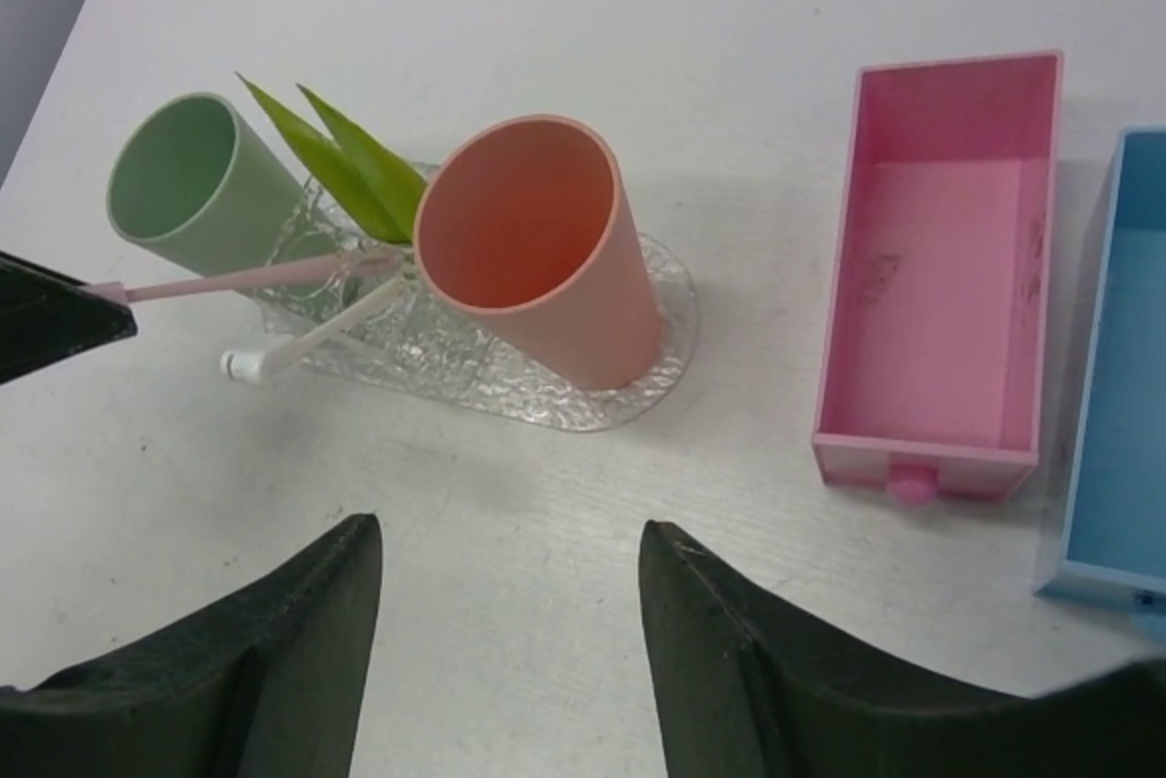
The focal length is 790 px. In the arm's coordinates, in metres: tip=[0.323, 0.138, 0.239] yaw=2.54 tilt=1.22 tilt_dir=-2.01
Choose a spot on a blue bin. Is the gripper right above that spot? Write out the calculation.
Blue bin: pixel (1111, 537)
Where the gripper would land: (718, 633)
Error right in the picture ≈ 0.157 m
Error up in the picture ≈ 0.033 m
Picture right, in the arm's axes = (cos(yaw), sin(yaw)) = (cos(2.54), sin(2.54)) = (-0.824, 0.566)
Picture up, in the arm's axes = (-sin(yaw), cos(yaw)) = (-0.566, -0.824)
Move = error right * picture right + error up * picture up = 0.157 * (-0.824, 0.566) + 0.033 * (-0.566, -0.824) = (-0.148, 0.062) m
Goal = tip + move = (0.323, 0.138) + (-0.148, 0.062) = (0.175, 0.200) m
Distance to move = sqrt((-0.148)^2 + 0.062^2) = 0.160 m
Lined up (within 0.02 m)? 0.160 >= 0.02, so no
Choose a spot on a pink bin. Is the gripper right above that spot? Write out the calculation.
Pink bin: pixel (937, 317)
Where the gripper would land: (718, 633)
Error right in the picture ≈ 0.110 m
Error up in the picture ≈ 0.137 m
Picture right, in the arm's axes = (cos(yaw), sin(yaw)) = (cos(2.54), sin(2.54)) = (-0.824, 0.566)
Picture up, in the arm's axes = (-sin(yaw), cos(yaw)) = (-0.566, -0.824)
Move = error right * picture right + error up * picture up = 0.110 * (-0.824, 0.566) + 0.137 * (-0.566, -0.824) = (-0.168, -0.051) m
Goal = tip + move = (0.323, 0.138) + (-0.168, -0.051) = (0.155, 0.087) m
Distance to move = sqrt((-0.168)^2 + (-0.051)^2) = 0.176 m
Lined up (within 0.02 m)? 0.176 >= 0.02, so no
